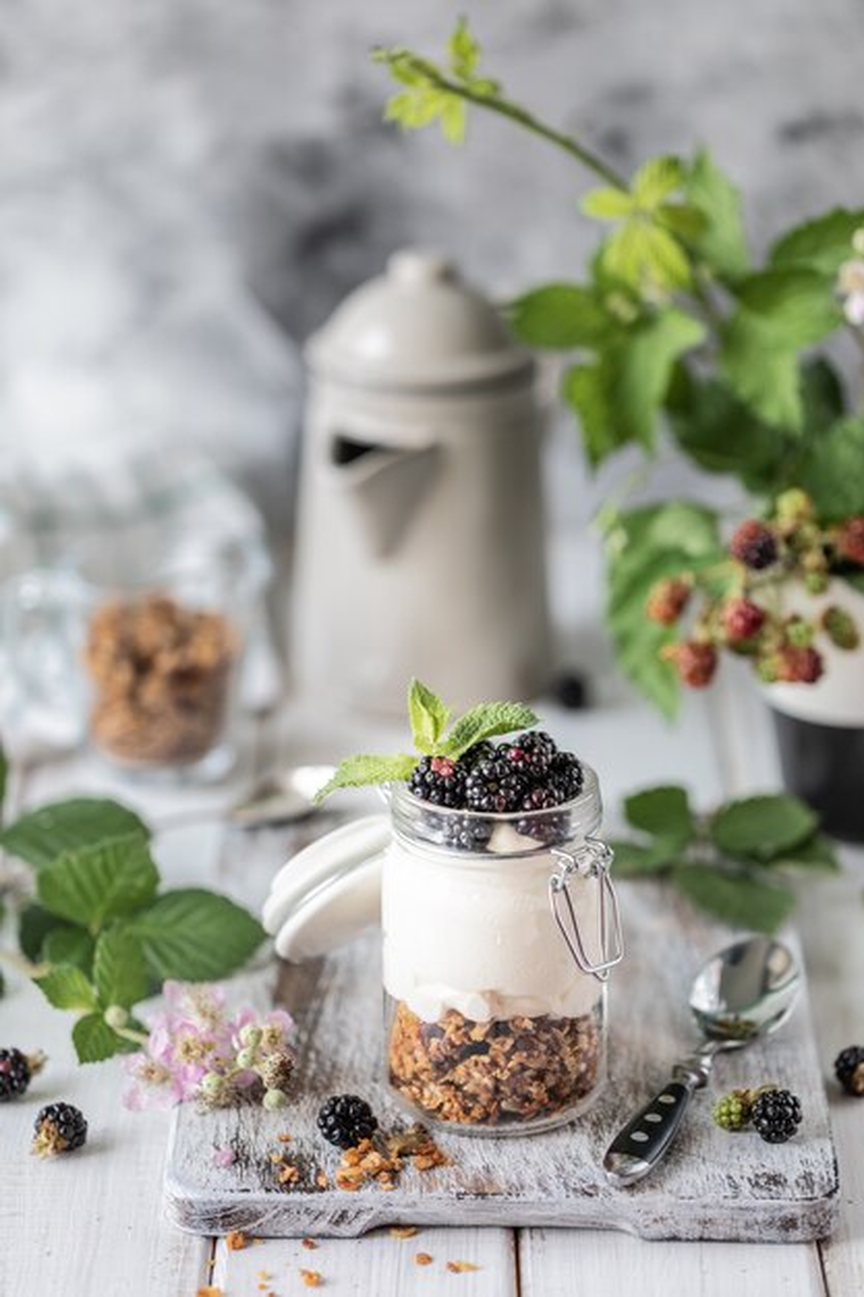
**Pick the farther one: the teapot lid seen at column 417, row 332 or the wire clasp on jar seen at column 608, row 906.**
The teapot lid.

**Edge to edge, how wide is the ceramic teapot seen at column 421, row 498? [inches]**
4 in.

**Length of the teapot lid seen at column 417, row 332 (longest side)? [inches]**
4 in.

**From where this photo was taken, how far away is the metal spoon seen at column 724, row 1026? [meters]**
1.10 m.

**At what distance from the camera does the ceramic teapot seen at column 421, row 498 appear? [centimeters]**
135 cm.

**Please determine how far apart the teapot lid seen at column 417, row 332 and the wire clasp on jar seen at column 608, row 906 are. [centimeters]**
36 cm.

